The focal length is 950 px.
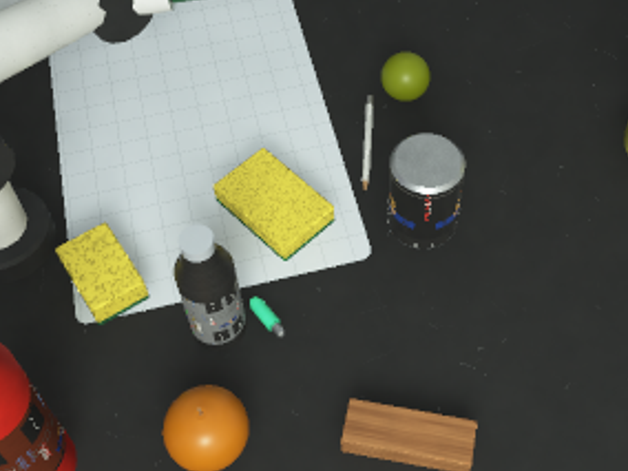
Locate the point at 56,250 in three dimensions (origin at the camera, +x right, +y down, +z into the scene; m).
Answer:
(-0.258, 0.015, 0.981)

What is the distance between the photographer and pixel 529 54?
1.14 meters

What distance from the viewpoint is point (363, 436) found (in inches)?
34.20

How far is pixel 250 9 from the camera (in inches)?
47.10

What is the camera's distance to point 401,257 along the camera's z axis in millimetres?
996

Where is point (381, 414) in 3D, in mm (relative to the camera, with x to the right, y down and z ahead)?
(62, 162, 879)

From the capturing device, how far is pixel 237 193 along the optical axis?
1014 millimetres

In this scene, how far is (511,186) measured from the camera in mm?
1037

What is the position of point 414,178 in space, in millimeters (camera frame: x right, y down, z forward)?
(97, -55, 915)

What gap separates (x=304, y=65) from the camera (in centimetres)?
114.3

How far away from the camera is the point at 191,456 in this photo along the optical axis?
84.0 cm

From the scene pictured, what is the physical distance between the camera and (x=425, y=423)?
87.2 cm
